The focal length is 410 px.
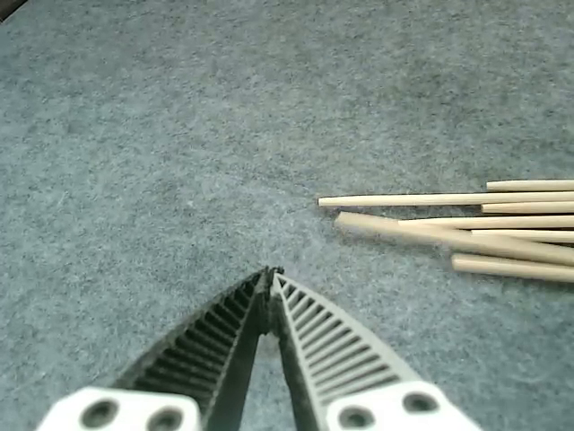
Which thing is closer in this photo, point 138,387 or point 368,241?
point 138,387

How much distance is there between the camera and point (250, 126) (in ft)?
0.844

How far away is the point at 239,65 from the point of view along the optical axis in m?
0.289

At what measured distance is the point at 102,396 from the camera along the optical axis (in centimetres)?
7.5

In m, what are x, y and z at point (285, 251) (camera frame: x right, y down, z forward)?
(0.003, 0.021, 0.209)

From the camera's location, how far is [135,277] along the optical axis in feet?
0.689

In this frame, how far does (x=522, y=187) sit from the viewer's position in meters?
0.214

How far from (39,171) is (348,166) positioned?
0.191 metres

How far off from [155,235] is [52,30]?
234mm

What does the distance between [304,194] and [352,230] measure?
0.112 feet

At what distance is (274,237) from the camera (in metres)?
0.214

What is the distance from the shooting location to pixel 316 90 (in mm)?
268

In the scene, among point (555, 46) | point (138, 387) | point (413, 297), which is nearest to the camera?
point (138, 387)

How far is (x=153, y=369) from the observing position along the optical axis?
0.284 ft

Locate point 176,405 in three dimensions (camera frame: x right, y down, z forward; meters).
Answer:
(-0.018, 0.035, 0.073)

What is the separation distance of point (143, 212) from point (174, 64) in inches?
4.99

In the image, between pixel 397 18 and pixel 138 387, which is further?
pixel 397 18

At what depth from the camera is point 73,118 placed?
278 millimetres

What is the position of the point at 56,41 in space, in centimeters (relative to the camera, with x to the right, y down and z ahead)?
(-18.0, -13.6, 33.0)

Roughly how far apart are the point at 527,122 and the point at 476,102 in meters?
0.031

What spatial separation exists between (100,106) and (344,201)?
184mm

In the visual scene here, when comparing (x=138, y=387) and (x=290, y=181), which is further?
(x=290, y=181)

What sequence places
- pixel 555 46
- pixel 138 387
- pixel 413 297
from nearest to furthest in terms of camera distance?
1. pixel 138 387
2. pixel 413 297
3. pixel 555 46
